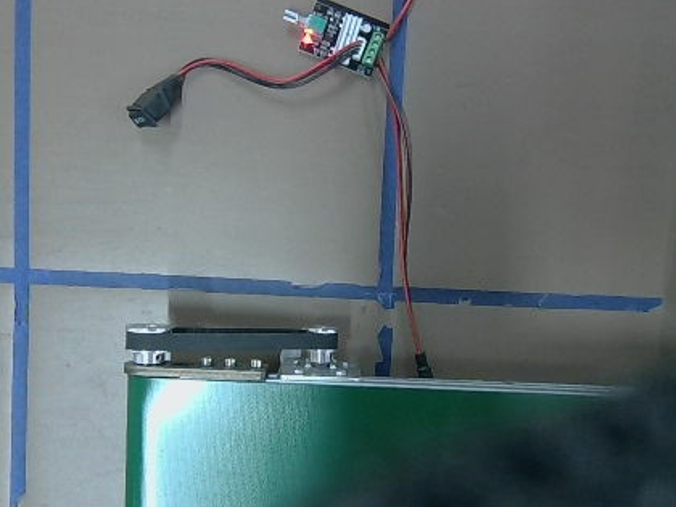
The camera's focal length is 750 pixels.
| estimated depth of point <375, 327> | 49.3 cm. |
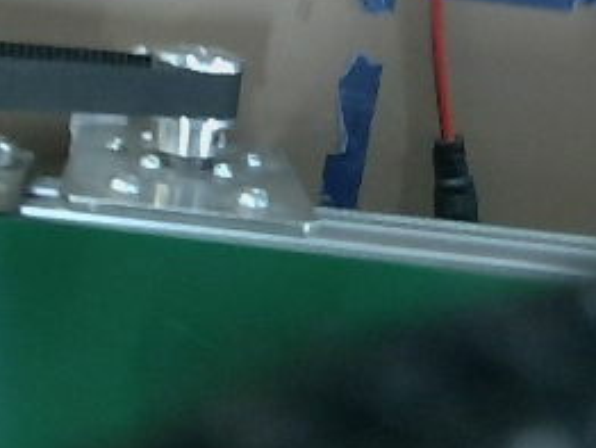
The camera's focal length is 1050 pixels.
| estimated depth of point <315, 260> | 20.1 cm. |
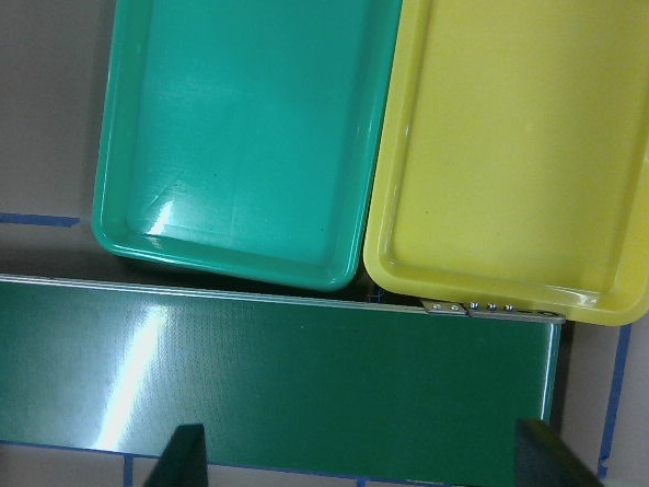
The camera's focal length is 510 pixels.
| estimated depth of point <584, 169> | 47.0 cm. |
